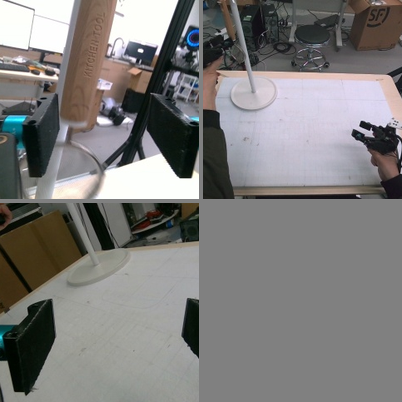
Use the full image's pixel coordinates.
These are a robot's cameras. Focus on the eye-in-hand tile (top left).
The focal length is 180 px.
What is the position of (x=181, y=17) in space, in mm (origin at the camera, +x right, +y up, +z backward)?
(569, 573, -1284)

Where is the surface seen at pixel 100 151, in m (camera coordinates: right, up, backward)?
(0.009, -0.530, -1.844)

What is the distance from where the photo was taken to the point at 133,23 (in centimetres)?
381.1

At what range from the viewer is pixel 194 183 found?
0.64 meters

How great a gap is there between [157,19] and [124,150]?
3593 millimetres

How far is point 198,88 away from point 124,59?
9.872 feet

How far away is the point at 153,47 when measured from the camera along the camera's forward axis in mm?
3807

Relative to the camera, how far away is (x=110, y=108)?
2630 millimetres

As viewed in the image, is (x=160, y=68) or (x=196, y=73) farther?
(x=160, y=68)

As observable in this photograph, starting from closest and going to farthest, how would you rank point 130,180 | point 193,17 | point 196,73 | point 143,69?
point 130,180, point 196,73, point 143,69, point 193,17

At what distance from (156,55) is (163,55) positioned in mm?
2622

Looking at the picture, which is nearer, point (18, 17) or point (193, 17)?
point (18, 17)

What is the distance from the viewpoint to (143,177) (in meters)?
0.59

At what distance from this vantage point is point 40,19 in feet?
5.26

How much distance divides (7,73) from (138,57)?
304.3cm

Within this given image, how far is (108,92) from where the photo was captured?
3300 millimetres

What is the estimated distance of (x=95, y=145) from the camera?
1.93m

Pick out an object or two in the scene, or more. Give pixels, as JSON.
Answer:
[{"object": "wooden handle", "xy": [88, 62]}, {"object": "wire ring", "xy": [88, 155]}]
